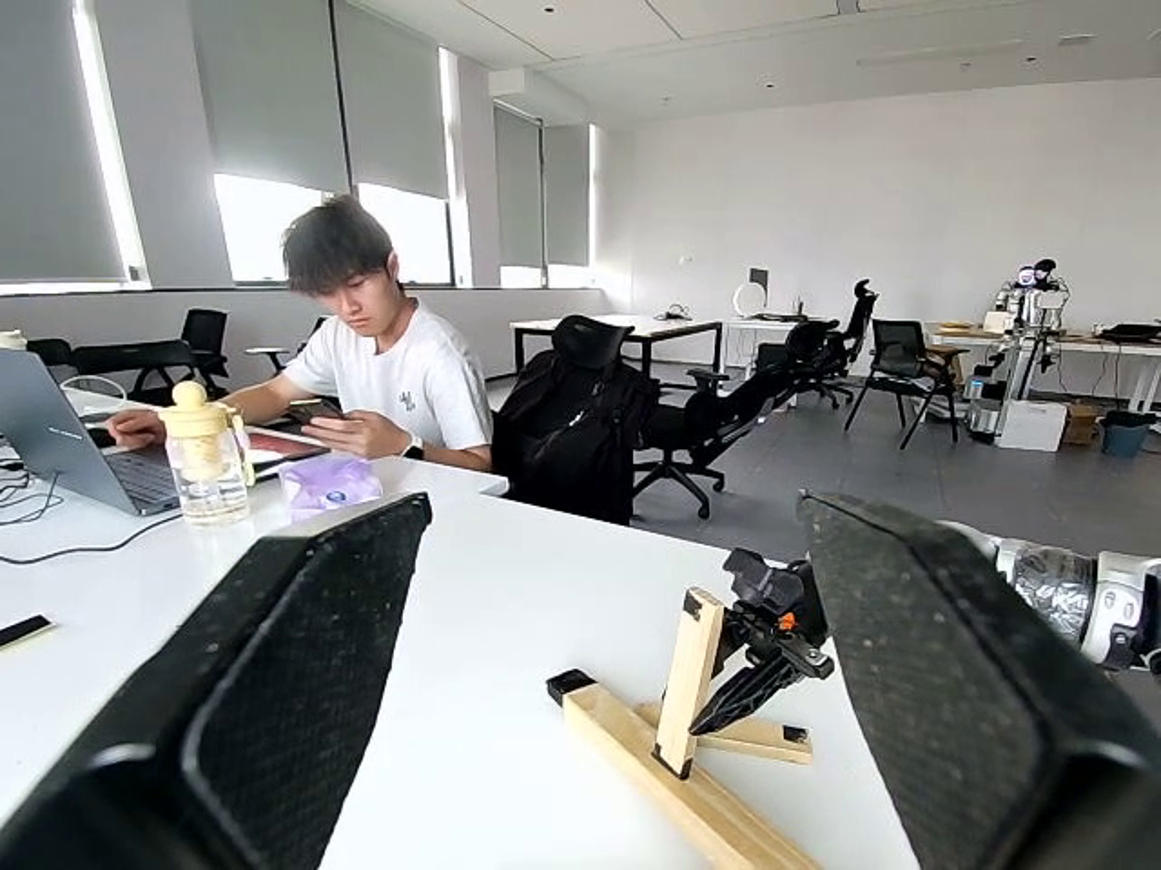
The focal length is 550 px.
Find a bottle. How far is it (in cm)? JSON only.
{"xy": [204, 430], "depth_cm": 68.7}
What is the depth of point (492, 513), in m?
0.772
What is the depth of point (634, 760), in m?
0.372
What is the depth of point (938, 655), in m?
0.061
